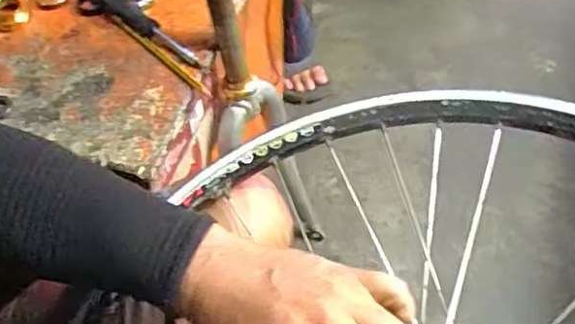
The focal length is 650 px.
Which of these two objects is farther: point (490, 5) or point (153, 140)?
point (490, 5)

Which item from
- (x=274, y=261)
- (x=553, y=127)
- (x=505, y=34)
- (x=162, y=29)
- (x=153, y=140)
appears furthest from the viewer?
(x=505, y=34)

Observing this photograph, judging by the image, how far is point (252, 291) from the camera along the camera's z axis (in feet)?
1.25

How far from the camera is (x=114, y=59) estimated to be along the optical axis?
73.3 centimetres

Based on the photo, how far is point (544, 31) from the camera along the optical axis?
4.814 ft

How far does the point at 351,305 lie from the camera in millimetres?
376

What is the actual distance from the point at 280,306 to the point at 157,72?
420 millimetres

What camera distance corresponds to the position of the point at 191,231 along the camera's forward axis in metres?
0.42

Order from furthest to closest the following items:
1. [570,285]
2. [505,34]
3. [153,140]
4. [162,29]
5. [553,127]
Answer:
[505,34] > [570,285] > [162,29] > [153,140] > [553,127]

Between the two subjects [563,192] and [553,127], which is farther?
[563,192]

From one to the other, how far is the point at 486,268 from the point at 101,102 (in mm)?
679

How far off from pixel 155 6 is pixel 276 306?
0.50 meters

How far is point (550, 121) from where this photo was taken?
495 mm

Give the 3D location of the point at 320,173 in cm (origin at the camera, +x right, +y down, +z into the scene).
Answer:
(6.0, 2.0, 118.6)

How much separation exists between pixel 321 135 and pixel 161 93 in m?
0.24

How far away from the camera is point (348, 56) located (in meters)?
1.34

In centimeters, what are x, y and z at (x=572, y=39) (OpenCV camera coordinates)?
(63.9, -27.5, 145.7)

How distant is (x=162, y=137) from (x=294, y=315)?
0.35 meters

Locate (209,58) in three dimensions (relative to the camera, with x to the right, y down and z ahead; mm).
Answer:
(-88, -117, 734)

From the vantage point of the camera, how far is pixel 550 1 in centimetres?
146.7

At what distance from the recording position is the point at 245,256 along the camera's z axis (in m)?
0.40

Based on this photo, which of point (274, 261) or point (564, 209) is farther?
point (564, 209)

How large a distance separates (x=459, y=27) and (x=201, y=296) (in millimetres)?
1238
